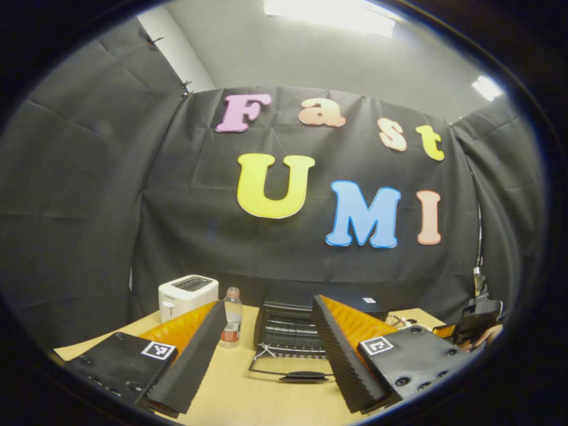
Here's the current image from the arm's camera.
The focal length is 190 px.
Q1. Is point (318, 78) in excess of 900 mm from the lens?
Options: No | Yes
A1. Yes

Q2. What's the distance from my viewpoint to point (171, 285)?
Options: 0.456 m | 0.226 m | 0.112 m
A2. 0.456 m

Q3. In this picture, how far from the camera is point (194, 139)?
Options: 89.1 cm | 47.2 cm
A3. 89.1 cm

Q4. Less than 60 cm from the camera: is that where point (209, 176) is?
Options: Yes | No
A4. No

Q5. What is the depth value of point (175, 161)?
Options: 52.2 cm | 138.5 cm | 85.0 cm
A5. 85.0 cm

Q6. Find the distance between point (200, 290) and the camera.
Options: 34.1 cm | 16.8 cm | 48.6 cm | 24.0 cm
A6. 48.6 cm

